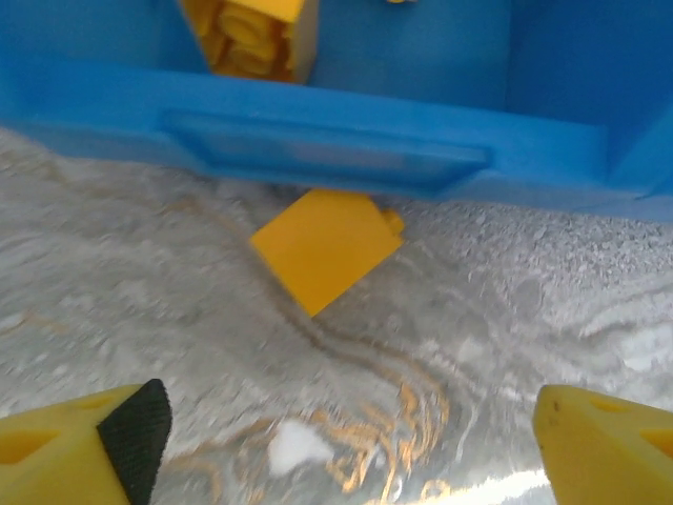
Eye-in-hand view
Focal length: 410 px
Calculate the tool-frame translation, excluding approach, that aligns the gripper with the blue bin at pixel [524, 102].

right by 0.058 m, up by 0.058 m

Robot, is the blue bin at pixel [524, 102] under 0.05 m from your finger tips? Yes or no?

no

